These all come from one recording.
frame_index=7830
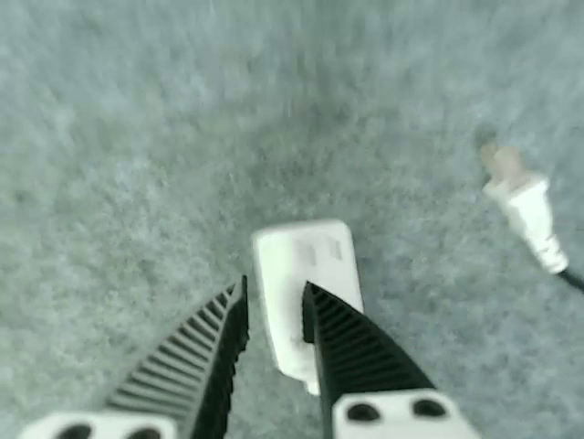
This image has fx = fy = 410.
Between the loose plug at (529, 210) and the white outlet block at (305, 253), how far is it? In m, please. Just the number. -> 0.080
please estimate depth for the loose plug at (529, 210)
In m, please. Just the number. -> 0.145
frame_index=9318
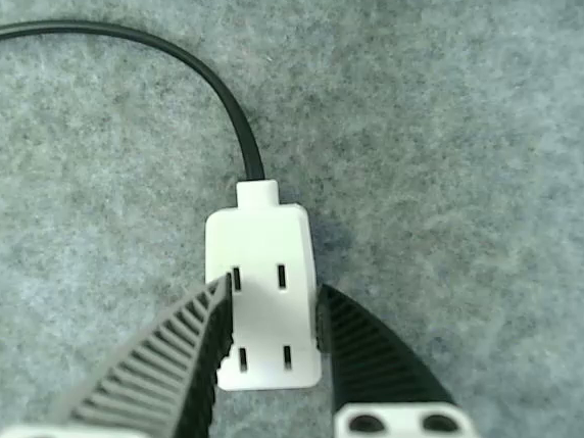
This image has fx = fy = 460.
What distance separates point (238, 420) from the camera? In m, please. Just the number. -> 0.144
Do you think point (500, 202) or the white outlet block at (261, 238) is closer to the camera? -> white outlet block at (261, 238)
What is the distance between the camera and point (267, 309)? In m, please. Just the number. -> 0.121
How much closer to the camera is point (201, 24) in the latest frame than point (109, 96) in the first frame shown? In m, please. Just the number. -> 0.024
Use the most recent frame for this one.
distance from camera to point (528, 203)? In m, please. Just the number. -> 0.148
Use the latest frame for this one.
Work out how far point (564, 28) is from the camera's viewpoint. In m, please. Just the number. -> 0.145
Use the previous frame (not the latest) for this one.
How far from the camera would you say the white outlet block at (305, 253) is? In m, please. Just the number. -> 0.142
